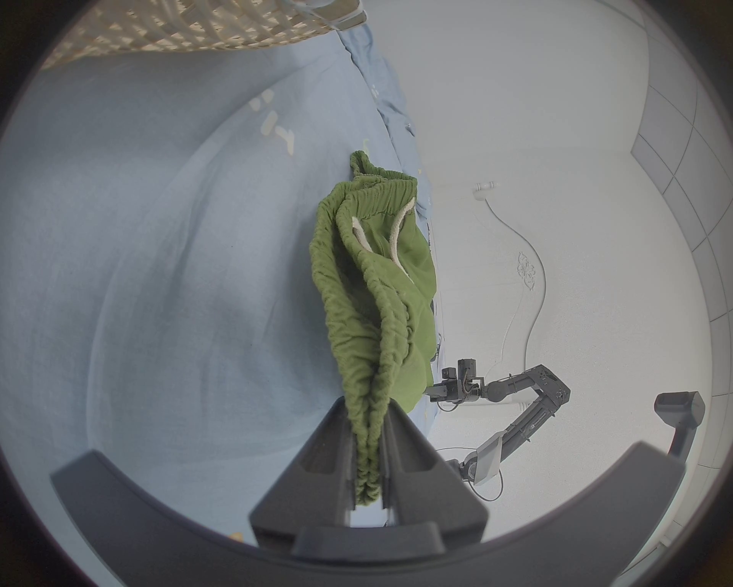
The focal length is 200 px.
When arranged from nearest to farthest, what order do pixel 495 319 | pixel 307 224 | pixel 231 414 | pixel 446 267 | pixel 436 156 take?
pixel 231 414 < pixel 307 224 < pixel 495 319 < pixel 446 267 < pixel 436 156

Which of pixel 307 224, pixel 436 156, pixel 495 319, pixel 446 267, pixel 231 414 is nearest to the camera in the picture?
pixel 231 414

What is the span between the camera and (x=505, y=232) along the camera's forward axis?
1021 mm

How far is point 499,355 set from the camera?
0.841 meters

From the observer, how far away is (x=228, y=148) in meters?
0.072

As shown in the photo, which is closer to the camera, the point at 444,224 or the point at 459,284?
the point at 459,284

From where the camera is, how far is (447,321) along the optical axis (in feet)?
3.309

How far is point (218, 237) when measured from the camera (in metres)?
0.073

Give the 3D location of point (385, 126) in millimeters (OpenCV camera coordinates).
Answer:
(54, -487, 471)

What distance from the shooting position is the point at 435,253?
3.824 ft

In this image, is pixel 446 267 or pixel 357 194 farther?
pixel 446 267

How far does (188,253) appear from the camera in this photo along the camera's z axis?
60 millimetres

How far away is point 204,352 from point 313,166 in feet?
0.501

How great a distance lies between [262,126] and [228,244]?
8.1 cm

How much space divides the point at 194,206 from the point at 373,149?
35.8cm

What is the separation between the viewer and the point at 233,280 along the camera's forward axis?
8.0 cm

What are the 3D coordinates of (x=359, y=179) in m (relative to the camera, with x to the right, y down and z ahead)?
(-0.006, -0.107, 0.170)

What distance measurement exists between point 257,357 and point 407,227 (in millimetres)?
160

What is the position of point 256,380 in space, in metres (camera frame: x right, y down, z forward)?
(-0.054, 0.042, 0.084)

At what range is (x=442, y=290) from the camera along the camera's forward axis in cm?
107.4

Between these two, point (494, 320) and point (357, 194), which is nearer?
point (357, 194)

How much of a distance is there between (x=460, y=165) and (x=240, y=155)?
1837 millimetres

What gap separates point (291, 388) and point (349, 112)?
347mm
